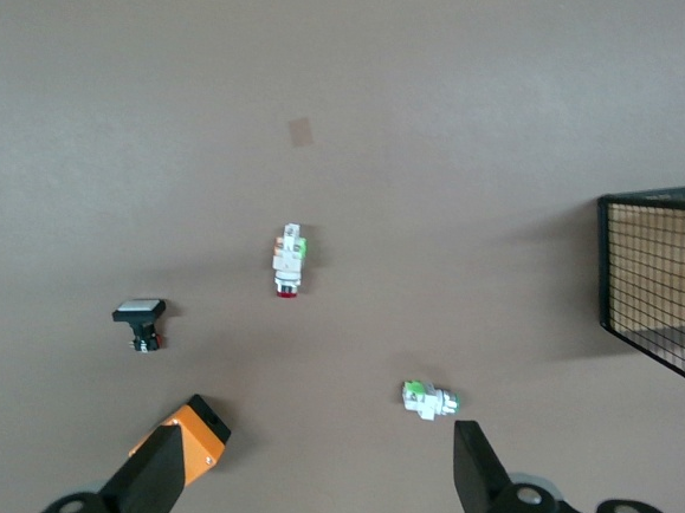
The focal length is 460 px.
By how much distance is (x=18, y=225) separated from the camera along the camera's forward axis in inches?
21.69

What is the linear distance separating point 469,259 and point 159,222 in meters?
0.37

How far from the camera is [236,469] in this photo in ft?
1.94

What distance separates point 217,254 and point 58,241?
0.633 feet

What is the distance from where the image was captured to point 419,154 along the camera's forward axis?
0.52 meters

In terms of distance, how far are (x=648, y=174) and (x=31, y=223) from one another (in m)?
0.72

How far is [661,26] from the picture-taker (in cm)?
48.3

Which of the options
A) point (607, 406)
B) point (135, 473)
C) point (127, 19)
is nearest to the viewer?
point (135, 473)

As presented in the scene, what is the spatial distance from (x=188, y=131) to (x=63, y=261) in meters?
0.22

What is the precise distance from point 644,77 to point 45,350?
773 mm

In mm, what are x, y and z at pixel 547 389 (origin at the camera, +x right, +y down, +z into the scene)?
(252, 164, 555)

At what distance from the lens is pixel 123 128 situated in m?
0.53

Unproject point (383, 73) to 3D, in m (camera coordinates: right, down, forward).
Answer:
(0.046, -0.201, 0.504)

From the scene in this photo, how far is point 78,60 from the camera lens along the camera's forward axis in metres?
0.52

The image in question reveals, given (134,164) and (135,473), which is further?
(134,164)

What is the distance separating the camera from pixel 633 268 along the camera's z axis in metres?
0.47

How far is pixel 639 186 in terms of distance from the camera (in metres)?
0.51

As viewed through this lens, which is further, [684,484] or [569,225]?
[684,484]

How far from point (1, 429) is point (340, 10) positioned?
0.67m

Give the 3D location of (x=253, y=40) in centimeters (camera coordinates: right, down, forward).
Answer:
(-9.7, -23.7, 50.5)

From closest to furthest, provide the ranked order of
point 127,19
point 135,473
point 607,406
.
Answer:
point 135,473
point 127,19
point 607,406

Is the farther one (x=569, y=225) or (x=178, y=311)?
(x=178, y=311)

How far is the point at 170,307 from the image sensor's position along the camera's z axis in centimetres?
55.9
